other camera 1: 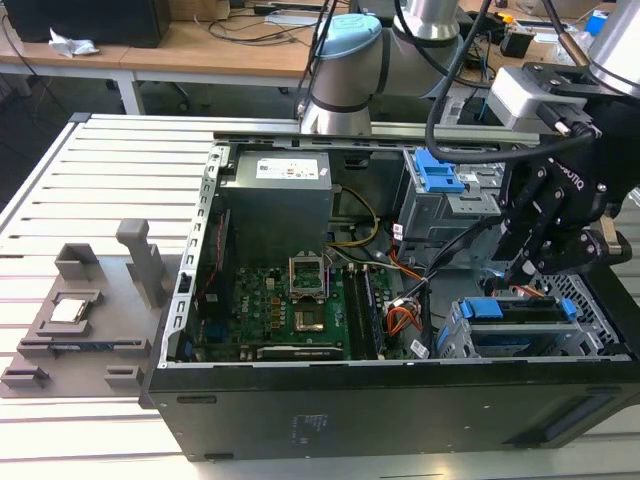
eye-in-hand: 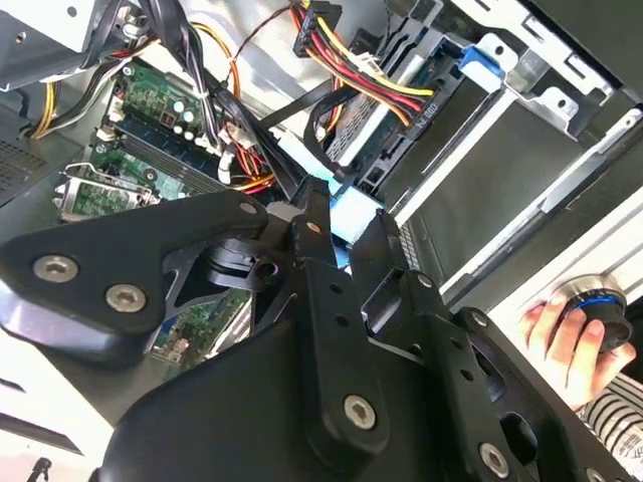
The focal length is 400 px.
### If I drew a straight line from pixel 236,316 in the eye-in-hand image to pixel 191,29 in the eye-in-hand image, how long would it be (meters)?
0.215 m

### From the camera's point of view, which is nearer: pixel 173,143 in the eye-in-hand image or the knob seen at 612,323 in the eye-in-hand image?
Pixel 173,143 in the eye-in-hand image

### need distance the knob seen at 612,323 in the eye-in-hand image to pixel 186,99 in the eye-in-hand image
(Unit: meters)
0.431 m

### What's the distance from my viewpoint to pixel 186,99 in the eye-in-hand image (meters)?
0.302 m

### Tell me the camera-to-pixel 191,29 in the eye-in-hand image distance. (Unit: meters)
0.234 m

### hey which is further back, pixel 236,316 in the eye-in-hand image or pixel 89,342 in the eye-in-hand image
Pixel 236,316 in the eye-in-hand image

